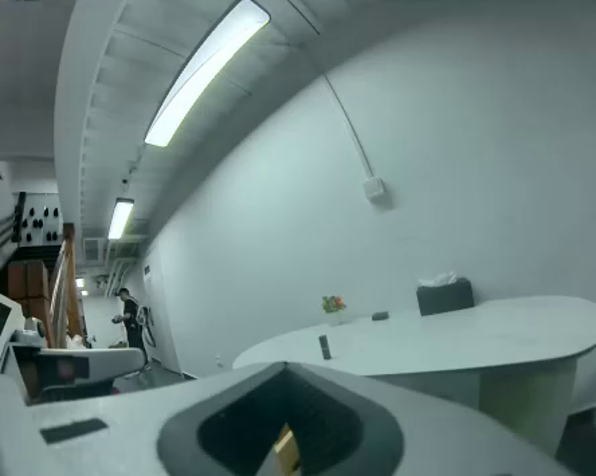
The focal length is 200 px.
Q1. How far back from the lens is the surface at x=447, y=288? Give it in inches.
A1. That's 24.7 inches.

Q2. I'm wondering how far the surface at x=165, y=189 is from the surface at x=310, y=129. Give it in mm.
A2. Looks like 2077 millimeters.

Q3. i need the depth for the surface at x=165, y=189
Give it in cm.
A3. 229.8 centimeters from the camera.

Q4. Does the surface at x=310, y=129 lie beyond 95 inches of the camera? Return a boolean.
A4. false

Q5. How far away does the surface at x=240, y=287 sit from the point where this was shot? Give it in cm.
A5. 144.5 centimeters.

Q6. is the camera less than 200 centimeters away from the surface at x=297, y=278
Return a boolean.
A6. true

